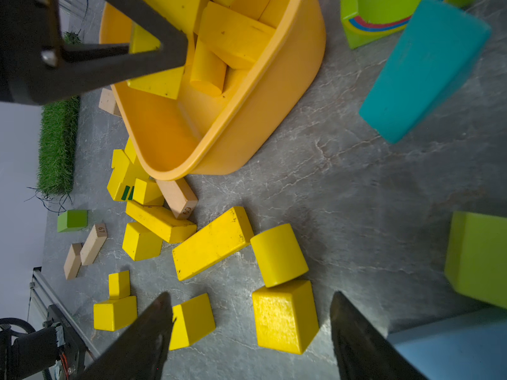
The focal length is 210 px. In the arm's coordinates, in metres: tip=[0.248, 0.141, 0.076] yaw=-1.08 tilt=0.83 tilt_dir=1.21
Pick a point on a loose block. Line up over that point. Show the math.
Loose block: pixel (285, 315)
Where the gripper would land: (288, 283)
Error right in the picture ~ -0.001 m
Error up in the picture ~ -0.017 m
Picture right, in the arm's axes = (cos(yaw), sin(yaw)) = (cos(-1.08), sin(-1.08)) = (0.471, -0.882)
Picture up, in the arm's axes = (-sin(yaw), cos(yaw)) = (0.882, 0.471)
Move = error right * picture right + error up * picture up = -0.001 * (0.471, -0.882) + (-0.017) * (0.882, 0.471) = (-0.015, -0.007) m
New position = tip + move = (0.248, 0.141) + (-0.015, -0.007) = (0.233, 0.134) m
Length of the move = sqrt((-0.015)**2 + (-0.007)**2) = 0.017 m
Lined up to begin with (within 0.02 m)? 0.017 < 0.02, so yes
